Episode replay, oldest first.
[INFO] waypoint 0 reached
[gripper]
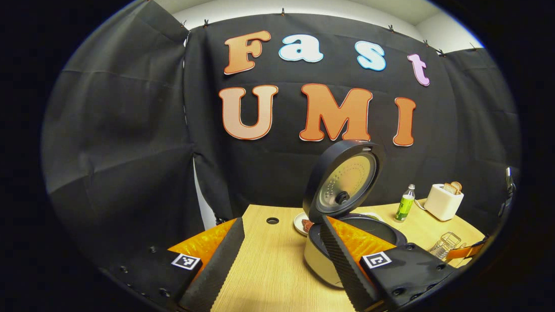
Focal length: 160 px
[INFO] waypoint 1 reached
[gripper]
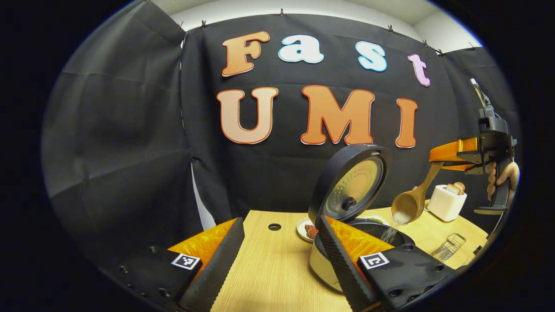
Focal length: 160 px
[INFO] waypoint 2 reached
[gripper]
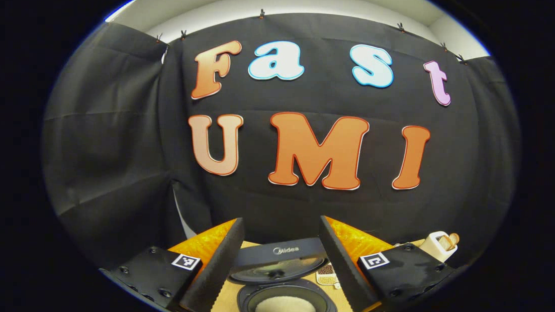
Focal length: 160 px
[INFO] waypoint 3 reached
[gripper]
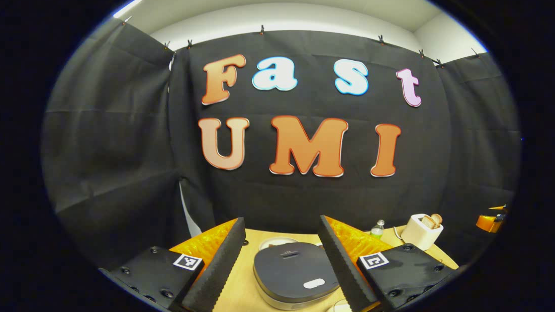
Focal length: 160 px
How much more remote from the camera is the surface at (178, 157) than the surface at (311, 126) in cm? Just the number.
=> 15.0
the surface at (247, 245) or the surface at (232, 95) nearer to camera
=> surface at (247, 245)
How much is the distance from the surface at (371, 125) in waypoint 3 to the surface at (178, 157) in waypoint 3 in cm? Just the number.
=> 113.9
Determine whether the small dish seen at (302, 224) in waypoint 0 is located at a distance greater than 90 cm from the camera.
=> no
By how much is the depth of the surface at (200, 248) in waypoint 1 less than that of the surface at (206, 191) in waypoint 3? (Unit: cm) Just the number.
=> 89.6
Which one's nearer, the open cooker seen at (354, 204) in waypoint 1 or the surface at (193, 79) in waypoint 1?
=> open cooker seen at (354, 204) in waypoint 1
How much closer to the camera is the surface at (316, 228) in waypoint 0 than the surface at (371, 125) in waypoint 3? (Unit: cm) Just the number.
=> 32.8
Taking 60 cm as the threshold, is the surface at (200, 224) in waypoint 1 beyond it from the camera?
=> yes
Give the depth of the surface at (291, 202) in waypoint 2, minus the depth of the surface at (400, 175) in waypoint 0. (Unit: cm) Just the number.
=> -9.8
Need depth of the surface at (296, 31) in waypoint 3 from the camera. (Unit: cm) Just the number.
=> 66.6
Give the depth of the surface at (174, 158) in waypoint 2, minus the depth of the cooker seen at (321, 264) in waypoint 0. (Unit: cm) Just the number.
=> 49.6
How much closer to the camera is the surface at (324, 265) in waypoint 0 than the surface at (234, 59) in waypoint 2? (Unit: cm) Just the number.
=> 31.0
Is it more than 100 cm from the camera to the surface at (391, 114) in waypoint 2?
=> no
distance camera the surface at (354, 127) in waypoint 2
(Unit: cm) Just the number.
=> 53.6
